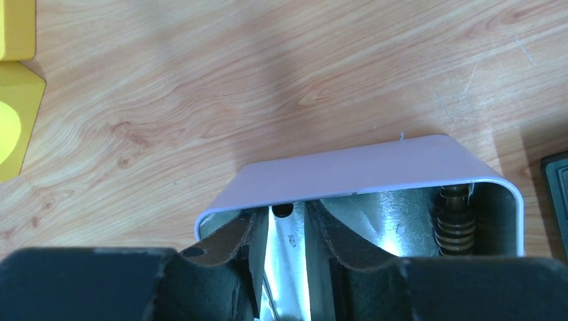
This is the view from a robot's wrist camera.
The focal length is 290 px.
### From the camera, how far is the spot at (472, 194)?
It's about 0.128 m away.

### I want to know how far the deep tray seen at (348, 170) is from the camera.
Its depth is about 0.113 m.

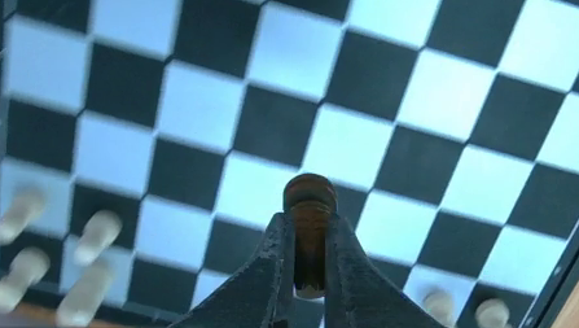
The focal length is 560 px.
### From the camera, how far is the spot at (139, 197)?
It's about 0.283 m away.

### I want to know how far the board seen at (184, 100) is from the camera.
Its depth is about 0.260 m.

